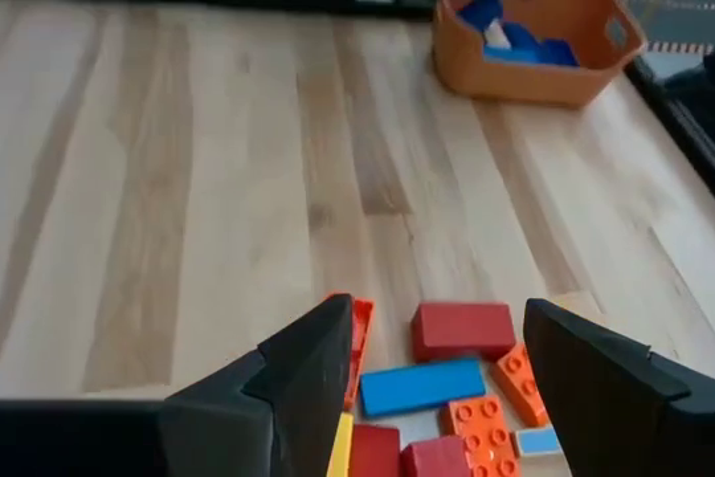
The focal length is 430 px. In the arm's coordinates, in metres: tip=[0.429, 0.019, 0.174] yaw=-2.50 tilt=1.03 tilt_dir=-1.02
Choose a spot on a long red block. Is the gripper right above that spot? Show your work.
Long red block: at (433, 455)
Spot straight below the gripper: (378, 454)
Gap right in the picture ≈ 0.028 m
Gap up in the picture ≈ -0.002 m
Picture right, in the arm's axes = (cos(yaw), sin(yaw)) = (cos(-2.50), sin(-2.50)) = (-0.801, -0.598)
Picture up, in the arm's axes = (-sin(yaw), cos(yaw)) = (0.598, -0.801)
Move = gap right · picture right + gap up · picture up = 0.028 · (-0.801, -0.598) + (-0.002) · (0.598, -0.801) = (-0.024, -0.015) m
Target = tip + move = (0.429, 0.019) + (-0.024, -0.015) = (0.405, 0.004) m
Distance to move = √((-0.024)² + (-0.015)²) = 0.028 m
Lined up (within 0.02 m)? 0.028 ≥ 0.02, so no
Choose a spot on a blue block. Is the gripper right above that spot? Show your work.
Blue block: at (411, 388)
Spot straight below the gripper: (378, 454)
Gap right in the picture ≈ 0.018 m
Gap up in the picture ≈ 0.036 m
Picture right, in the arm's axes = (cos(yaw), sin(yaw)) = (cos(-2.50), sin(-2.50)) = (-0.801, -0.598)
Picture up, in the arm's axes = (-sin(yaw), cos(yaw)) = (0.598, -0.801)
Move = gap right · picture right + gap up · picture up = 0.018 · (-0.801, -0.598) + 0.036 · (0.598, -0.801) = (0.007, -0.040) m
Target = tip + move = (0.429, 0.019) + (0.007, -0.040) = (0.436, -0.021) m
Distance to move = √(0.007² + (-0.040)²) = 0.041 m
Lined up (within 0.02 m)? 0.041 ≥ 0.02, so no
